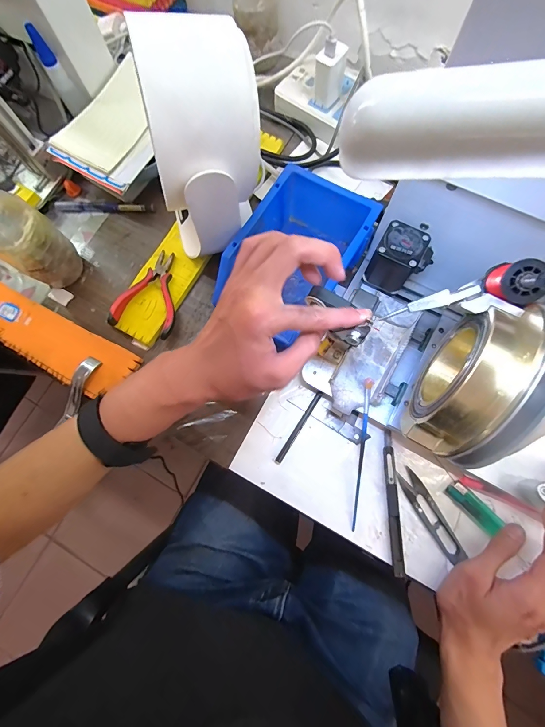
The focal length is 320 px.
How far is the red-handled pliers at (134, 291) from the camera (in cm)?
40.0
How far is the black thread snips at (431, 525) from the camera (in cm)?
34.3
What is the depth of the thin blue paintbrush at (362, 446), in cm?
35.2
